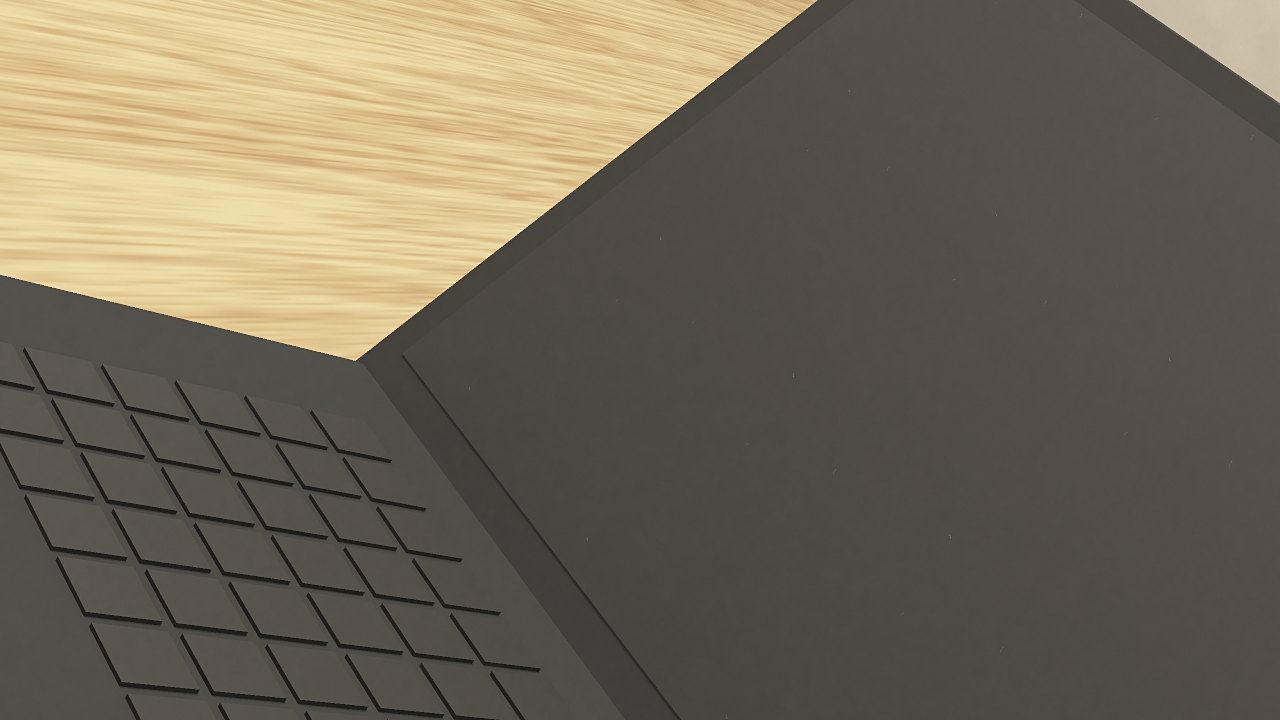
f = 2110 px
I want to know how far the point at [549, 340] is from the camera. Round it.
53 centimetres
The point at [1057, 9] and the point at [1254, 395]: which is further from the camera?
the point at [1057, 9]
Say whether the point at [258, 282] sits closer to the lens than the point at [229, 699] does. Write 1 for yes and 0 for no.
0
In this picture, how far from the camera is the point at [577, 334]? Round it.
52 centimetres
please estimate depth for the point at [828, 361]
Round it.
49 centimetres
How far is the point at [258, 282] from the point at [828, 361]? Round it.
18 centimetres
